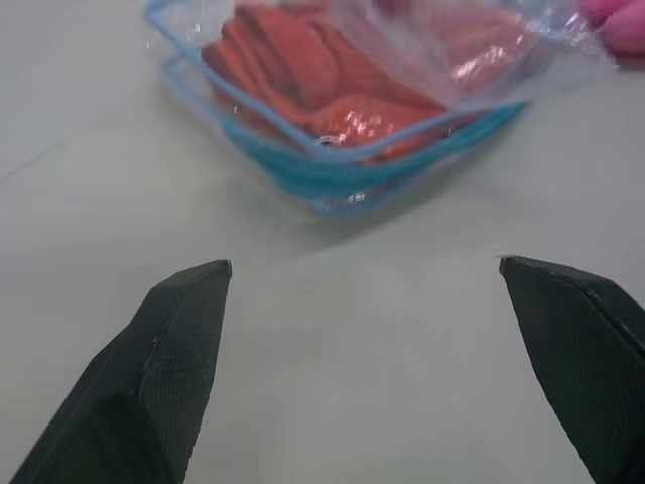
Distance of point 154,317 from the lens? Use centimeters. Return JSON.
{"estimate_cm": 6.6}
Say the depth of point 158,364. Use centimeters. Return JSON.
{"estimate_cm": 6.2}
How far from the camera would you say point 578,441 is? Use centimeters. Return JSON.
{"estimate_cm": 7.1}
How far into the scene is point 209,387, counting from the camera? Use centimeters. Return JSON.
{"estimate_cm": 8.3}
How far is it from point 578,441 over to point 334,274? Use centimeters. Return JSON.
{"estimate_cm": 11.7}
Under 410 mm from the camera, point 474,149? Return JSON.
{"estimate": true}
